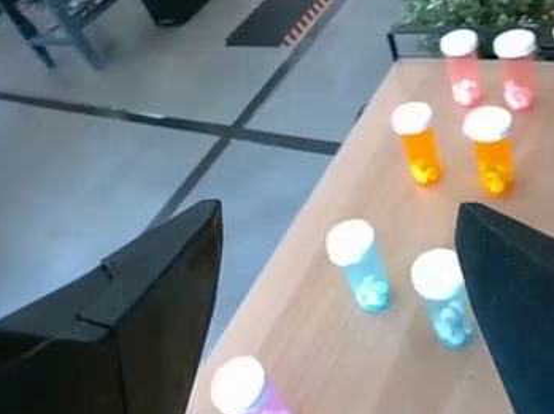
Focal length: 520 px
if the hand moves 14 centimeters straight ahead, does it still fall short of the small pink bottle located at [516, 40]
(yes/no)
yes

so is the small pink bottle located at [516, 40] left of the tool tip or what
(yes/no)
no

